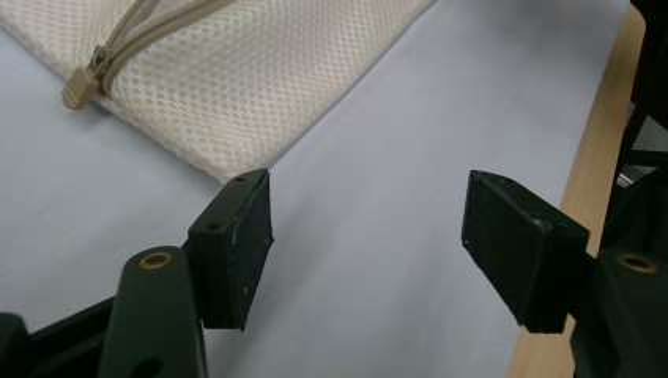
distance camera the bare mat @ x=371, y=205
Measure in centimetres. Roughly is fine. 16
How far is the bare mat @ x=371, y=205 located from the surface at x=635, y=218 in centimetres? Roughly is fine. 23
Relative to the camera, is the surface at x=539, y=139 farther off than the surface at x=144, y=76? Return a boolean. true
Along the viewing direction, how far away is the surface at x=525, y=66 in centimetres? Roughly is fine. 23
What's the range from the camera to the surface at x=147, y=95 in centimetres? Roughly is fine. 13
